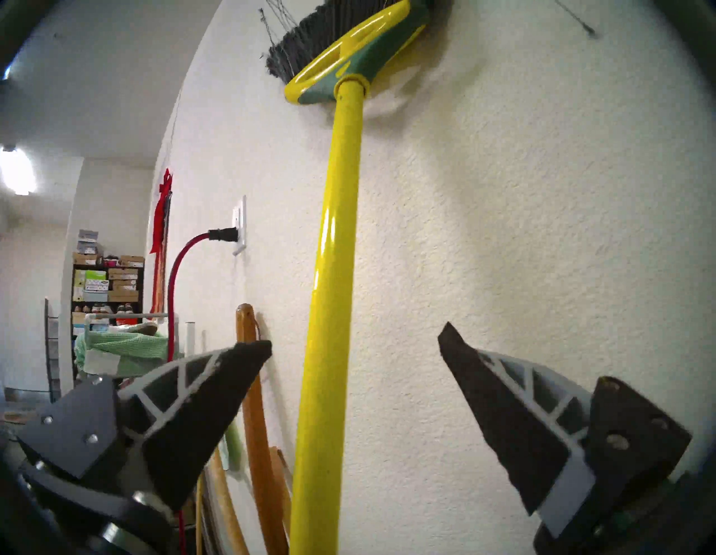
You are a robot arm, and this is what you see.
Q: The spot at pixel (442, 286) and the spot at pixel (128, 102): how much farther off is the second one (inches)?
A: Depth difference is 75.1 inches.
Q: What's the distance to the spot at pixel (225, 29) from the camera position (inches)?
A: That's 41.7 inches.
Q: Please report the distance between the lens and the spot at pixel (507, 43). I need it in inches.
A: That's 7.3 inches.
